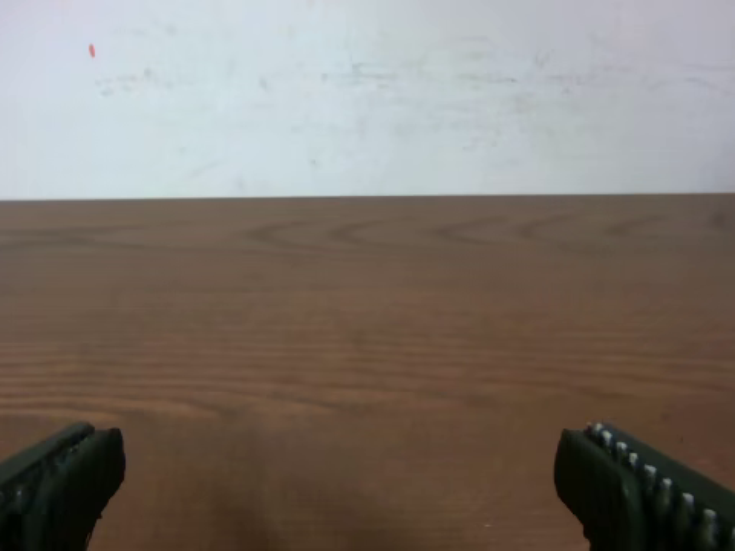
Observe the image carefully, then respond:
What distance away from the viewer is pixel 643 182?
2.173 ft

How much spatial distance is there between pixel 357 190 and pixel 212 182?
0.581 feet

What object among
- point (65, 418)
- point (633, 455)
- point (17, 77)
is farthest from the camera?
point (17, 77)

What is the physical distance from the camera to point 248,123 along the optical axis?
0.561m

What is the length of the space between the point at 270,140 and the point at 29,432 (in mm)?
391

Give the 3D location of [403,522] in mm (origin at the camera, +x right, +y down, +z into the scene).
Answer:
(18, 128, 258)

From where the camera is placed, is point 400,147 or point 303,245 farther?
point 400,147

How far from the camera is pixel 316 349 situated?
37.0 centimetres

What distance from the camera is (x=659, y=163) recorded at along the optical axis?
0.649 m

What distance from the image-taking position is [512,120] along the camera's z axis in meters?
0.596

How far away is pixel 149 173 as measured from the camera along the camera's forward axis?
0.577m

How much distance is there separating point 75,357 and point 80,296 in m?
0.084

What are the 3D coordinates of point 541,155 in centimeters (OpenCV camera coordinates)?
(21.4, -14.8, 62.4)

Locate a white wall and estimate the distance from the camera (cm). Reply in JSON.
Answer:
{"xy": [340, 92], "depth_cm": 55.7}

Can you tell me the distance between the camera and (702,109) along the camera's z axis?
618 mm

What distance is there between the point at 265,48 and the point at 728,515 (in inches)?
21.92

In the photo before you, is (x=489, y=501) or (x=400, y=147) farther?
(x=400, y=147)

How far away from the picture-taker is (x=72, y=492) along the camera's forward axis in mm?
80
